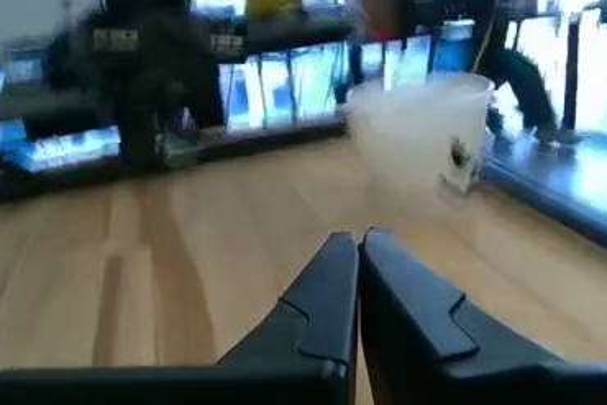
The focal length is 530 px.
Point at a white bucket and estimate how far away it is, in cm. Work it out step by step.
Location: (417, 122)
Endpoints: (353, 140), (483, 140)
Size in the image = 483 - 353 = 130 px
Real size ≈ 12.5 cm
Distance from the camera = focal length × real size / size in the image = 530 × 12.5 / 130 = 51.0 cm
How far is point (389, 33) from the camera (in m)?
2.482
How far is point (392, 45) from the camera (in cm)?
251.7
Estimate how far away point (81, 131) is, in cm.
99.9
